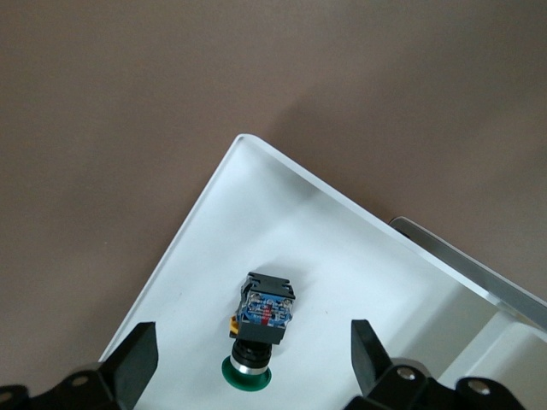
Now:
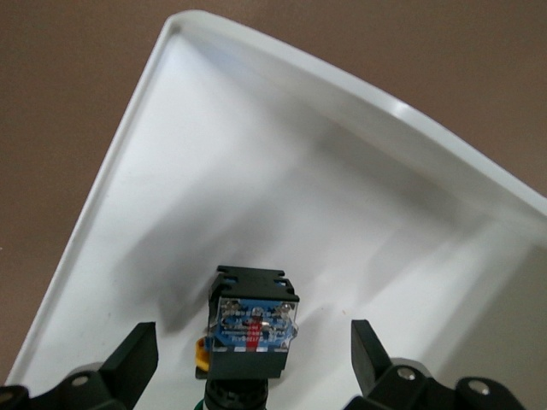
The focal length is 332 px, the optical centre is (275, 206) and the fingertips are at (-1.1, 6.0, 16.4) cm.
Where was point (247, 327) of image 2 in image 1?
[263, 310]
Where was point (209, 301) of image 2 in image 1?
[242, 292]
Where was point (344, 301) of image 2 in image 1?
[327, 304]
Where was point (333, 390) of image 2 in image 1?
[316, 363]
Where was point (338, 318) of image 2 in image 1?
[322, 314]
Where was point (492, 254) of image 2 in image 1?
[433, 286]
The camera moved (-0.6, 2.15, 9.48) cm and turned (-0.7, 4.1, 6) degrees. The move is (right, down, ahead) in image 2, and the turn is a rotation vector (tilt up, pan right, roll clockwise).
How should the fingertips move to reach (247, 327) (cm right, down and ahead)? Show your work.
Match in image 1: (263, 310)
Lens distortion: small
With the camera's turn undone = (263, 310) rotated by (0.7, -4.1, -6) degrees = (250, 308)
Shift in y = 308 - 327 = -19 px
Pixels from centre = 308 - 206 = 102 px
Depth = (focal length × move down - pixels from centre × move ahead) / shift = (332 × 2.15 - 102 × 9.48) / (-19) = (713.8 - 966.96) / (-19) = -253.16 / (-19) = 13.3 cm
Right of the camera = (x - centre x) × depth / focal length = (247 - 275) × 13.3 / 332 = -1.1 cm
Down from the camera = (y - centre y) × depth / focal length = (327 - 206) × 13.3 / 332 = 4.8 cm
Offset = (right, down, depth) - fingertips = (-1.1, 4.8, 13.3) - (-1.1, 6.0, 16.4) = (0.0, -1.2, -3.1) cm
Is that point where the fingertips would close? maybe
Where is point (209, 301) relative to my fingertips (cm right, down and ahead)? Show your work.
Match in image 1: (242, 292)
Lens distortion: small
With the camera's turn undone = (242, 292) rotated by (0.7, -4.1, -6) degrees = (227, 293)
Shift in x = 227 - 209 = 18 px
Pixels from centre = 227 - 275 = -48 px
Depth = (focal length × move right - pixels from centre × move ahead) / shift = (332 × (-0.6) - (-48) × 9.48) / 18 = (-199.2 - (-455.04)) / 18 = 255.84 / 18 = 14.2 cm
Right of the camera = (x - centre x) × depth / focal length = (209 - 275) × 14.2 / 332 = -2.8 cm
Down from the camera = (y - centre y) × depth / focal length = (301 - 206) × 14.2 / 332 = 4.1 cm
Offset = (right, down, depth) - fingertips = (-2.8, 4.1, 14.2) - (-1.1, 6.0, 16.4) = (-1.7, -1.9, -2.2) cm
Is that point where the fingertips would close? no
